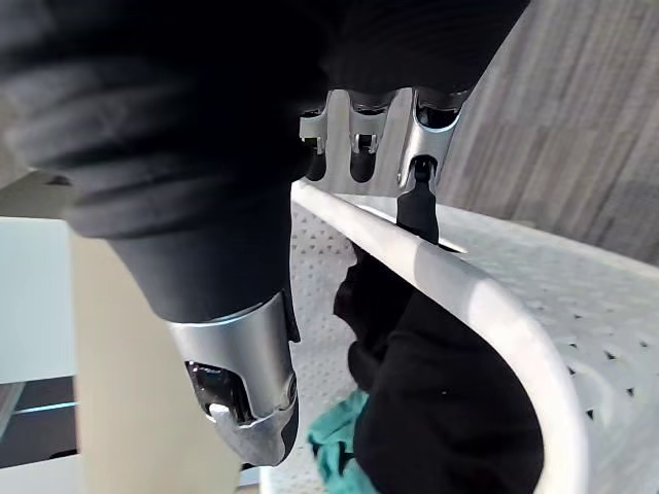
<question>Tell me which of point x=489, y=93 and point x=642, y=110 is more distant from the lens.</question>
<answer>point x=489, y=93</answer>
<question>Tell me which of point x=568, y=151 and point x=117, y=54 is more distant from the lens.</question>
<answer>point x=568, y=151</answer>
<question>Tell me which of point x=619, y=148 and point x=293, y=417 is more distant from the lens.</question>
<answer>point x=619, y=148</answer>
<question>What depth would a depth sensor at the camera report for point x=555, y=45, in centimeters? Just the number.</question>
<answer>55.8</answer>
